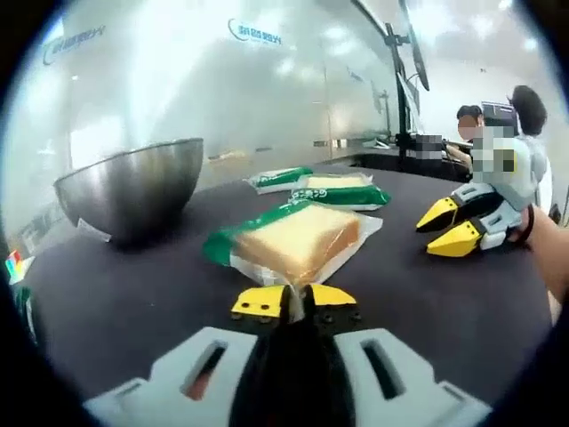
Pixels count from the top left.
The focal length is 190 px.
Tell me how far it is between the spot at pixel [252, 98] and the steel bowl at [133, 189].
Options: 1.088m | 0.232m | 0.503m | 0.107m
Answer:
0.503m
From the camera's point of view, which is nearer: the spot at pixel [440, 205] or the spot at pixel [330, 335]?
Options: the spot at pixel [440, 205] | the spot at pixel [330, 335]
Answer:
the spot at pixel [330, 335]
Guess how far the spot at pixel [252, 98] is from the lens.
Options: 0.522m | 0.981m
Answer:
0.522m
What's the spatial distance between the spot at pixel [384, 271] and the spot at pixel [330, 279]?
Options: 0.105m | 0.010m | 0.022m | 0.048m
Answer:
0.048m
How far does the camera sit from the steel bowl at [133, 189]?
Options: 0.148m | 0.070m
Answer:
0.148m
